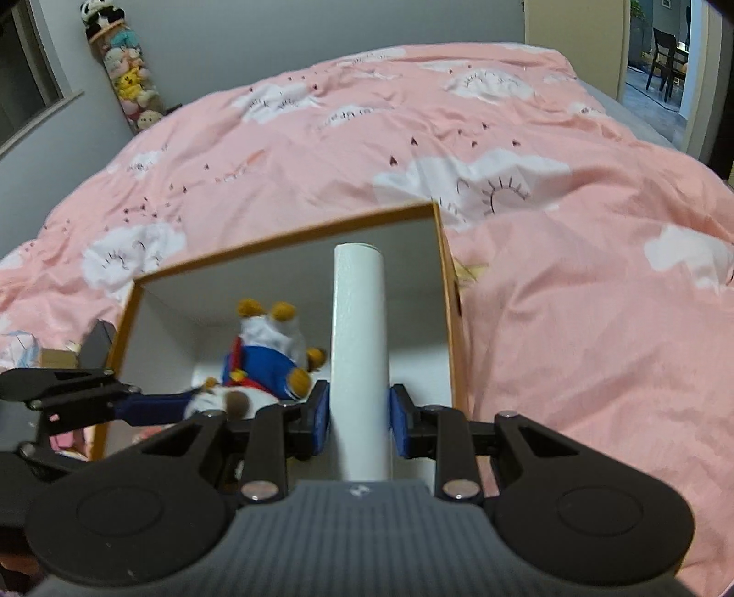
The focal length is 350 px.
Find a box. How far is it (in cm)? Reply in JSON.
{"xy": [179, 324], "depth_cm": 34.9}
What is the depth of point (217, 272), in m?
0.276
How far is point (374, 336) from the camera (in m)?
0.146
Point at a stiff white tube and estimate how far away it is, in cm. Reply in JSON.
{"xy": [360, 453], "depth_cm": 12.2}
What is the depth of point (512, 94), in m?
0.590
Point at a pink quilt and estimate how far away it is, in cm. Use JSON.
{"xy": [590, 239], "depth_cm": 26.2}
